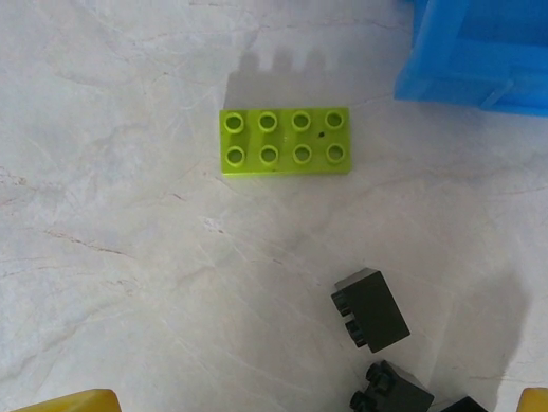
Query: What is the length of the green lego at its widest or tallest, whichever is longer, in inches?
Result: 2.4
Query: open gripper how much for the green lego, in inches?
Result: 1.2
